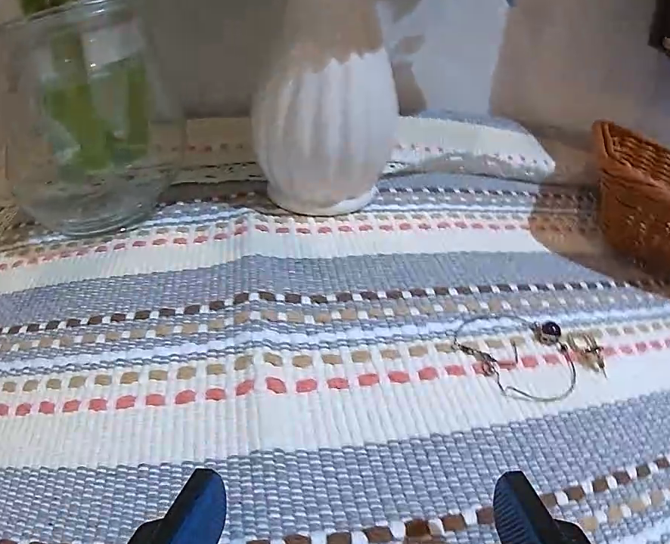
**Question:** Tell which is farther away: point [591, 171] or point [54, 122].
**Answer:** point [591, 171]

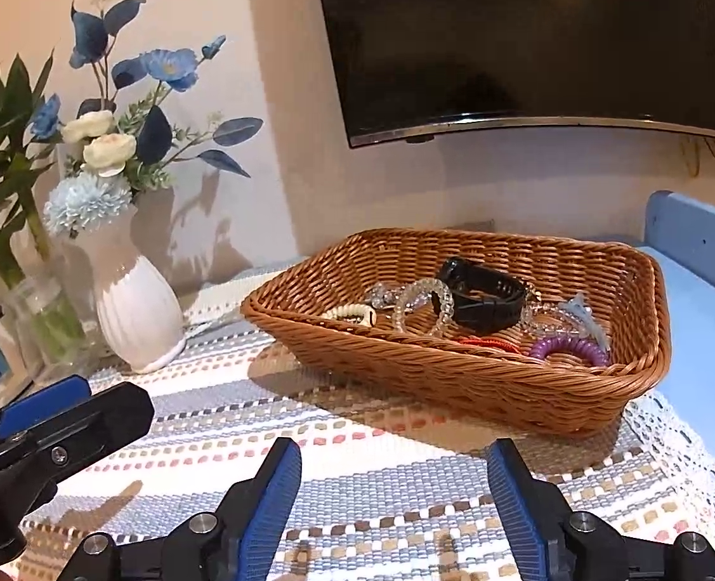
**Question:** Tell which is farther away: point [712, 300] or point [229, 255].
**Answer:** point [229, 255]

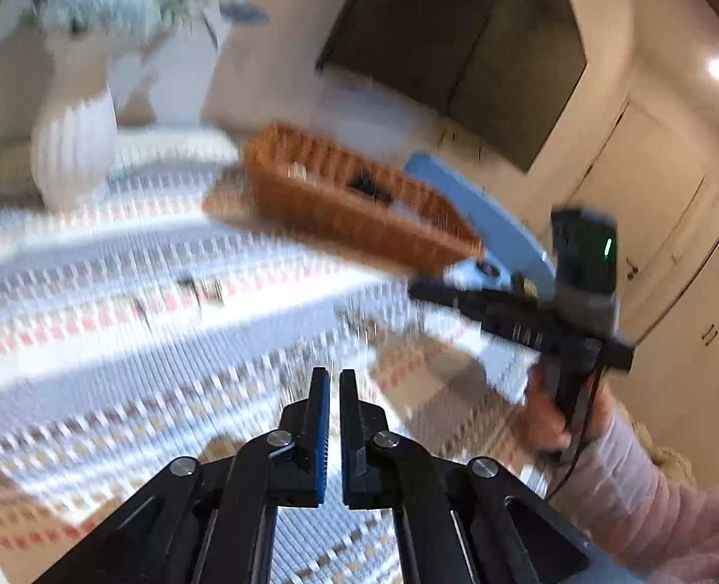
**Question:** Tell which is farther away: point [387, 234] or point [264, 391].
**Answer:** point [387, 234]

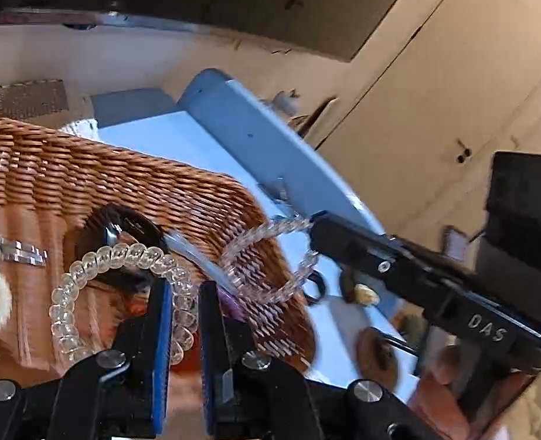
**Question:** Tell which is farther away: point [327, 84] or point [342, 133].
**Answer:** point [342, 133]

